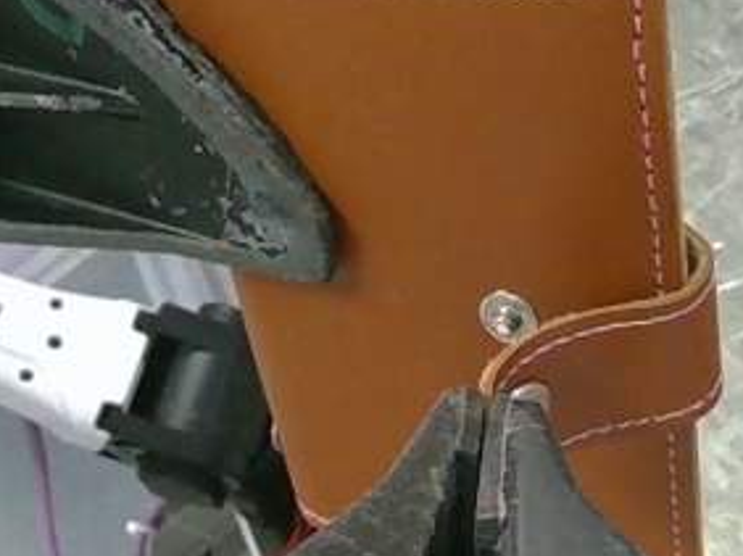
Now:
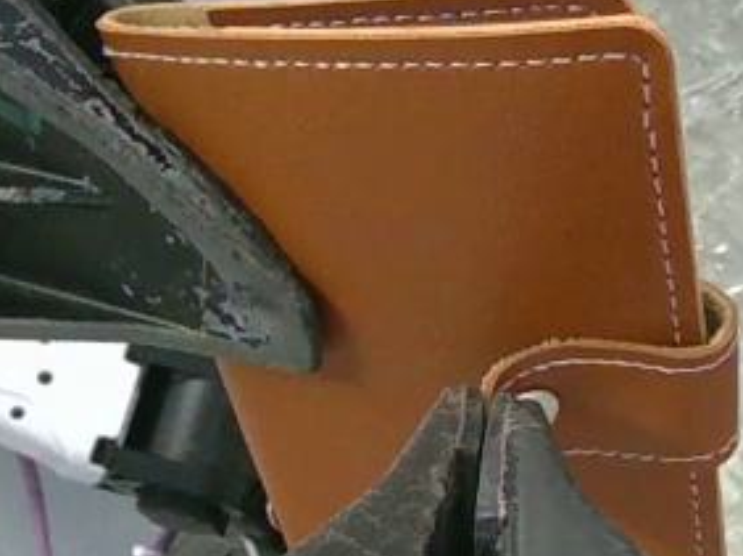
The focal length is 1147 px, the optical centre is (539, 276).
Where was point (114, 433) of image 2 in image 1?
[119, 399]
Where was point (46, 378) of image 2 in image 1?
[55, 342]
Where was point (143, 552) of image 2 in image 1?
[137, 527]
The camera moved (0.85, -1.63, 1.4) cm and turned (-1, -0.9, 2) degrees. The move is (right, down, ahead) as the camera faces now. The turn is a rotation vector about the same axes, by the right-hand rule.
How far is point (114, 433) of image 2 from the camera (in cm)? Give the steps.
Same point in image 1: (119, 399)
Lens distortion: small
Corrected for the turn = (119, 399) rotated by (1, 0.9, -2) degrees = (144, 392)
Parallax in y = 392 − 433 = -41 px
Pixels from centre = 392 − 276 = 116 px
Depth = (focal length × move down − pixels from centre × move ahead) / parallax = (1147 × (-1.63) − 116 × 1.4) / (-41) = (-1869.61 − 162.4) / (-41) = -2032.01 / (-41) = 49.6 cm
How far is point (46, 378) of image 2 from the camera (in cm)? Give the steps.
Same point in image 1: (55, 342)
Lens distortion: small
Corrected for the turn = (55, 342) rotated by (1, 0.9, -2) degrees = (79, 338)
Parallax in y = 338 − 378 = -40 px
Pixels from centre = 338 − 276 = 62 px
Depth = (focal length × move down − pixels from centre × move ahead) / parallax = (1147 × (-1.63) − 62 × 1.4) / (-40) = (-1869.61 − 86.8) / (-40) = -1956.41 / (-40) = 48.9 cm
